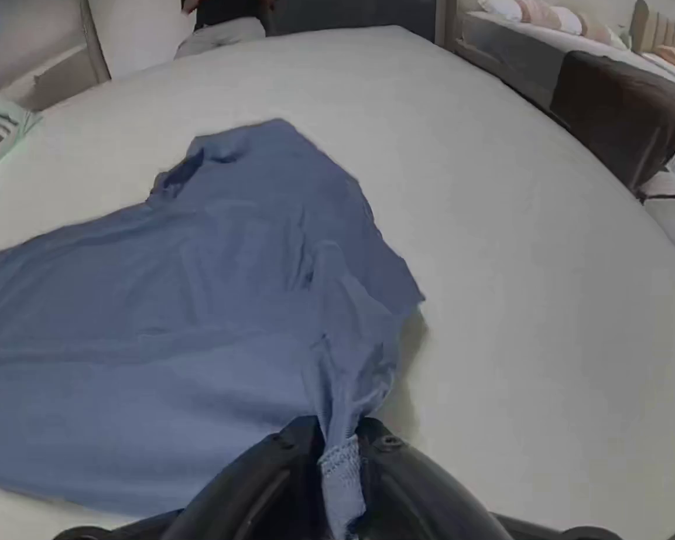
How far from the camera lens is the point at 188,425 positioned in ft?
0.507

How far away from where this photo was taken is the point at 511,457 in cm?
16.2

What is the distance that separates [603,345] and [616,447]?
8.1cm

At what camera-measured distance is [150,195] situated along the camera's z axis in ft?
1.125

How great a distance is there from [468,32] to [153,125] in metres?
2.561

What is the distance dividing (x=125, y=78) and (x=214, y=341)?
1.324 m

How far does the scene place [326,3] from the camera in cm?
210.0

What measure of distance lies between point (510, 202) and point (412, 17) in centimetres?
286.2

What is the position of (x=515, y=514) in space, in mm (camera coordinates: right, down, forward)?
(102, 141, 139)

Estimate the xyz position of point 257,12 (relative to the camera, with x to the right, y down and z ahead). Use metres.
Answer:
(-0.407, -1.300, 1.325)

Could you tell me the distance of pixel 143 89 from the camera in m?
0.758

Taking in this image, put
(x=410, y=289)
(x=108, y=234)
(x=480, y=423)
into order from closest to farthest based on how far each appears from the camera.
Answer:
(x=480, y=423), (x=410, y=289), (x=108, y=234)

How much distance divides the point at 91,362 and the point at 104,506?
3.88 inches

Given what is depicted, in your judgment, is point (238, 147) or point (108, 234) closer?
point (108, 234)

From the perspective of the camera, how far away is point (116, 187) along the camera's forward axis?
38.4cm

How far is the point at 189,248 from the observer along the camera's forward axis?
0.252 m

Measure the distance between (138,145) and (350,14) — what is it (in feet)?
8.453

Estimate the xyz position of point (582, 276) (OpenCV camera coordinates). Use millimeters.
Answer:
(218, 5, 244)

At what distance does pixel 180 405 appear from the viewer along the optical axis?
0.532ft

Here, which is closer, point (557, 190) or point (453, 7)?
point (557, 190)

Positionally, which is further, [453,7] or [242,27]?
[453,7]

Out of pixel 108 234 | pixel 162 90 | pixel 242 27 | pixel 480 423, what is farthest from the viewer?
pixel 242 27

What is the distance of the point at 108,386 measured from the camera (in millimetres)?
172
